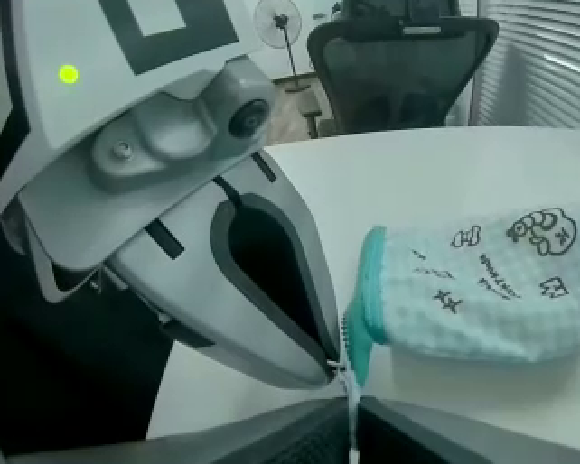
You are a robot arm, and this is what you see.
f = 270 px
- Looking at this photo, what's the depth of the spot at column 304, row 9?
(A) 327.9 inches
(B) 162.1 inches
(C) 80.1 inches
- B
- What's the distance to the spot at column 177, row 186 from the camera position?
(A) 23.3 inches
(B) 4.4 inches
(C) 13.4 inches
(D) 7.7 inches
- B
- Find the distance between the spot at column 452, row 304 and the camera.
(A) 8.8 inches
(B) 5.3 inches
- B
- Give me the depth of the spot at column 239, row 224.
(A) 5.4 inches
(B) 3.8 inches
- A
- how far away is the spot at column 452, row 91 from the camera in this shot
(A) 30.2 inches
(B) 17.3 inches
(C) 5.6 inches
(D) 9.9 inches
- A
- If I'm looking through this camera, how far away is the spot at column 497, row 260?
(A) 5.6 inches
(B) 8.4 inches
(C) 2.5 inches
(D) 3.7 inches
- A
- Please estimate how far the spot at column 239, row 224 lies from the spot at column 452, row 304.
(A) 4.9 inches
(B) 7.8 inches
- A
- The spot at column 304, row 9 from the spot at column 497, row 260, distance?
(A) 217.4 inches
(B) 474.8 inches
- A
